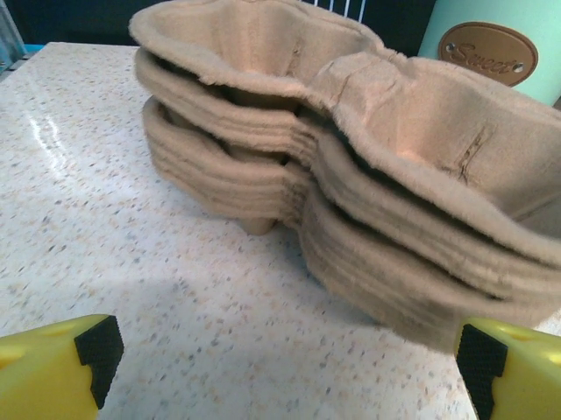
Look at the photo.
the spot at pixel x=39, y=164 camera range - 25.0 centimetres
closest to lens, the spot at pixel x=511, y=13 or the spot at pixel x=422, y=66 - the spot at pixel x=422, y=66
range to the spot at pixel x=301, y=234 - 16.1 centimetres
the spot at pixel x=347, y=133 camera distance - 11.0 centimetres
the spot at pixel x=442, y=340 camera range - 12.5 centimetres
